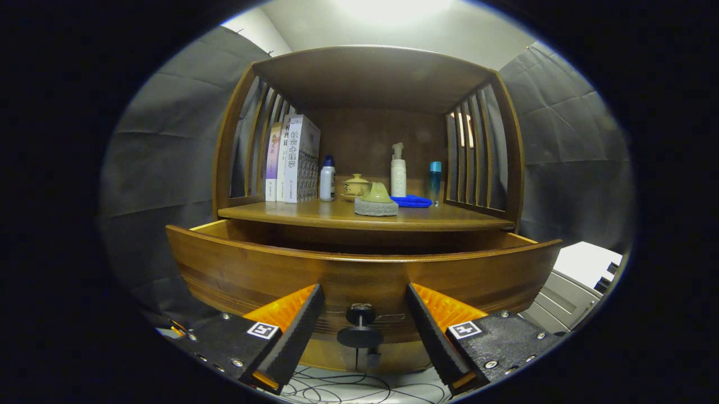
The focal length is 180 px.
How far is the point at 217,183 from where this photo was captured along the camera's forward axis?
245 mm

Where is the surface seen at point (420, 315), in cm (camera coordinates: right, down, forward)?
(3.7, 8.1, 9.9)

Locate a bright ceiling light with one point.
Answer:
(392,8)

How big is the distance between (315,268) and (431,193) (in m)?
0.450

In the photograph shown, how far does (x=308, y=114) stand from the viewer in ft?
1.824

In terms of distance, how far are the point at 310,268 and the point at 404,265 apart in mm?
76

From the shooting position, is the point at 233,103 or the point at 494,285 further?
the point at 233,103

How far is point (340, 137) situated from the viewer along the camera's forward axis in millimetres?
571

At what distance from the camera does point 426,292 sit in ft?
0.407

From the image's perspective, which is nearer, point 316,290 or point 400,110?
point 316,290

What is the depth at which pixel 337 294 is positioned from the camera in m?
0.143

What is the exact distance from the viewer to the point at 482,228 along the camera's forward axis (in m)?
0.251

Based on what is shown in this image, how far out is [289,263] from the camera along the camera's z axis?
141 millimetres

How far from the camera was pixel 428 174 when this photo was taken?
0.590 m

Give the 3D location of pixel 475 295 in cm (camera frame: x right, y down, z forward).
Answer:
(11.3, 10.1, 14.2)

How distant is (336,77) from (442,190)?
520mm

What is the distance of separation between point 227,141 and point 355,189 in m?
0.334

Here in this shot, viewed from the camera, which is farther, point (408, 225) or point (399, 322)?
point (408, 225)
